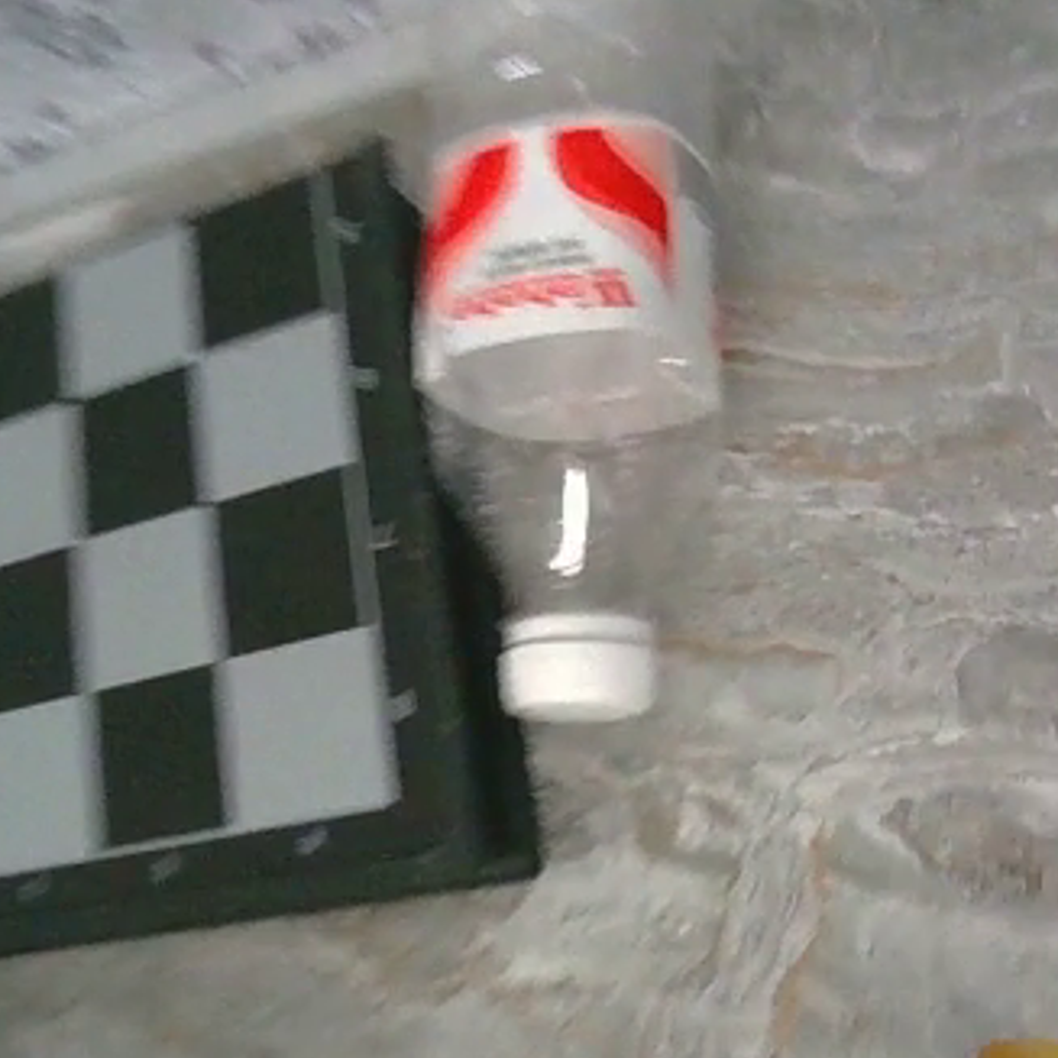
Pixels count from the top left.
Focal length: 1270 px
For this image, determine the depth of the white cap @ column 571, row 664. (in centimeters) About 26.0 centimeters from the camera.
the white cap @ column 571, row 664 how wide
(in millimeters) Close to 32 millimeters.
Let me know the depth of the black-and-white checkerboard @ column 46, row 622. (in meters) I'd say 0.323 meters.
